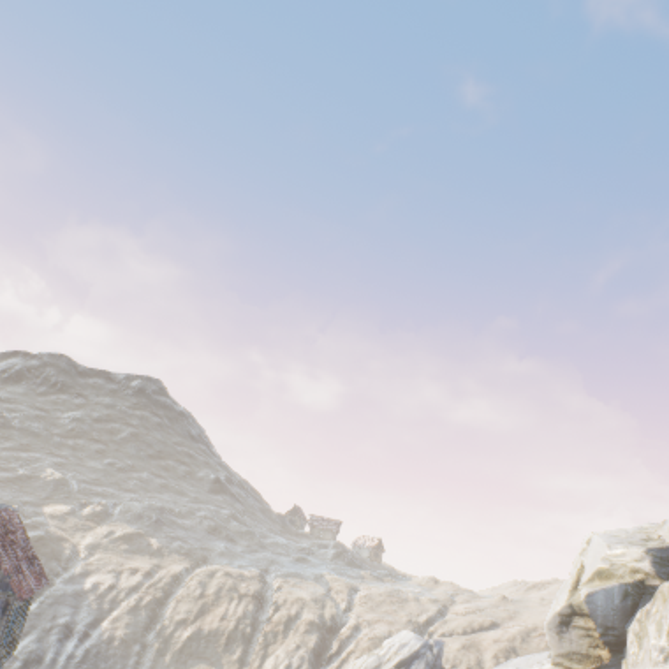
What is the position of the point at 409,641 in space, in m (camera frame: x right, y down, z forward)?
(5.51, 22.90, 39.12)

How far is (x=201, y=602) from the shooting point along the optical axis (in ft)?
171

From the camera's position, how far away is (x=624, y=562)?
29.4m

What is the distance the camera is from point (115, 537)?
63.0 meters

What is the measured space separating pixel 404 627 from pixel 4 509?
43.7m

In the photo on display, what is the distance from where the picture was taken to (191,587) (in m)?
54.5

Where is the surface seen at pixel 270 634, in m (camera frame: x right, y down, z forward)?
(-6.08, 28.29, 48.93)

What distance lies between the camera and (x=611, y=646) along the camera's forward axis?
92.1 ft

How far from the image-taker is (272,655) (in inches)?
1816

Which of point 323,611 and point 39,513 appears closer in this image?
point 323,611

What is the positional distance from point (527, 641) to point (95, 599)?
4048 cm

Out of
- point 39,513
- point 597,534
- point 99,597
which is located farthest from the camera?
point 39,513

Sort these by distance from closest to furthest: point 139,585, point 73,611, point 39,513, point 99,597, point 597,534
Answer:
1. point 597,534
2. point 73,611
3. point 99,597
4. point 139,585
5. point 39,513

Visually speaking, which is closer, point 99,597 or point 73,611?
point 73,611

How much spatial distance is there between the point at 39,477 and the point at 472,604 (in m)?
59.4

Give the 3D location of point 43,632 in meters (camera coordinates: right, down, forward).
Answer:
(-23.47, 24.00, 40.89)

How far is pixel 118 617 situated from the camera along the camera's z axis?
4608 cm

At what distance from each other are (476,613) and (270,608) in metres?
23.3

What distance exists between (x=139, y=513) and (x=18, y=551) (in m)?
54.8

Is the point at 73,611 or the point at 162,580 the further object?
the point at 162,580

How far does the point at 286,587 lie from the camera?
6073 cm

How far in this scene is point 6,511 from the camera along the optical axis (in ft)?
74.7

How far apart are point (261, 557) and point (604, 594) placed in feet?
181
